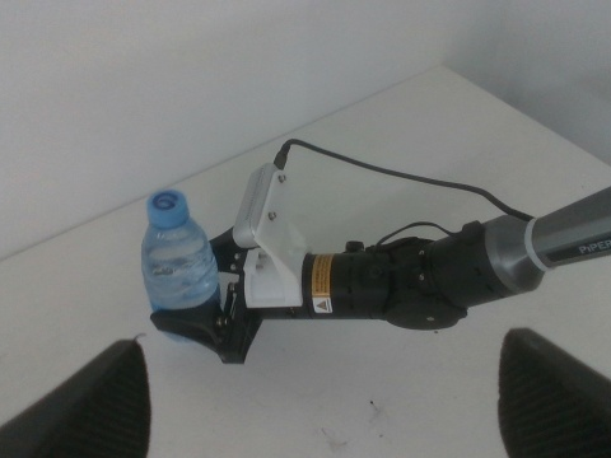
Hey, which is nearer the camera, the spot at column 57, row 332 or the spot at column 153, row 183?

the spot at column 57, row 332

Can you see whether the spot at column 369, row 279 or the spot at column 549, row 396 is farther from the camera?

the spot at column 369, row 279

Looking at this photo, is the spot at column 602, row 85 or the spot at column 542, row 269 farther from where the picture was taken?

the spot at column 602, row 85

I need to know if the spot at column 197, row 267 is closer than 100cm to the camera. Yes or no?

yes

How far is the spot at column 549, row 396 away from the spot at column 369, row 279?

approx. 34.9cm

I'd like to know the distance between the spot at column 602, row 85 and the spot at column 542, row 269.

approx. 58.9cm

